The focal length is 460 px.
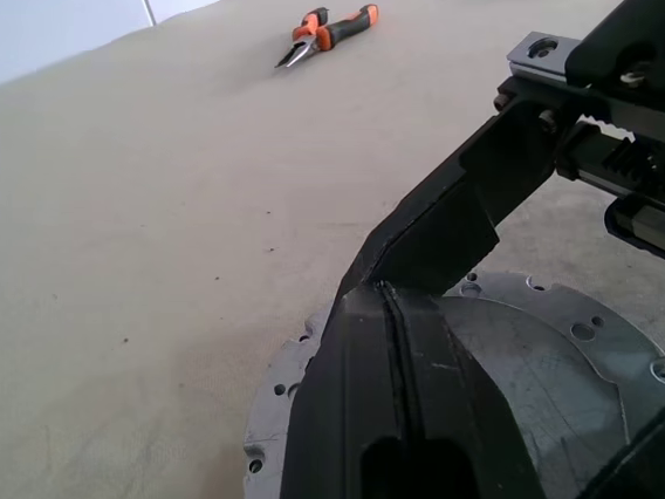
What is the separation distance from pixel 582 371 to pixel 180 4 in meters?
0.69

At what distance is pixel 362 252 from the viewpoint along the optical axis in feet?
0.36

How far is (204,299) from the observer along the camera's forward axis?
7.56 inches

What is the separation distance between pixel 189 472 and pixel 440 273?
96mm

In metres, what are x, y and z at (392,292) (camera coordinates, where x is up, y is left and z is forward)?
(-0.009, -0.012, 0.093)

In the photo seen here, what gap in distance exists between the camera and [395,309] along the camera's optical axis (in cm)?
8.3

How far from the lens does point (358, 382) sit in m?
0.06

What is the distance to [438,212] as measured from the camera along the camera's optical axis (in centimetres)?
10.6

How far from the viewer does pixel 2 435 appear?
0.507 feet

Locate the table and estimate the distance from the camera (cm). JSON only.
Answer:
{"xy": [137, 268], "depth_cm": 21.3}

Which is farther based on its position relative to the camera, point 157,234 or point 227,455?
point 157,234

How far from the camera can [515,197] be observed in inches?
4.69

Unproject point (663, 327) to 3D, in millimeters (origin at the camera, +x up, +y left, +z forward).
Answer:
(-27, -113, 154)

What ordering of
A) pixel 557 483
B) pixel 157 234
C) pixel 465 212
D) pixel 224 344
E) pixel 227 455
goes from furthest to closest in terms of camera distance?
pixel 157 234
pixel 224 344
pixel 227 455
pixel 465 212
pixel 557 483

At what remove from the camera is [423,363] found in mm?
66

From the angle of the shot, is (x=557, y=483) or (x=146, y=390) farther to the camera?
(x=146, y=390)

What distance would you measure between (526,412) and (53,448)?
0.478ft

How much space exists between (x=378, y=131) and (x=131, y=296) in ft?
0.56
